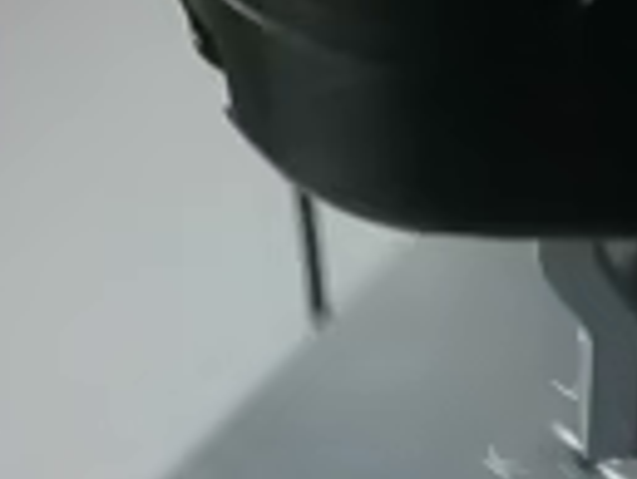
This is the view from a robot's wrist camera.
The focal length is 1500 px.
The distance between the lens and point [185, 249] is thirty-two centimetres.
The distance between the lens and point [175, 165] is thirty-three centimetres.
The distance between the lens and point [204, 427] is twenty-nine centimetres.
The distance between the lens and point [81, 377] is thirty centimetres.
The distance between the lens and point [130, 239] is thirty-two centimetres.
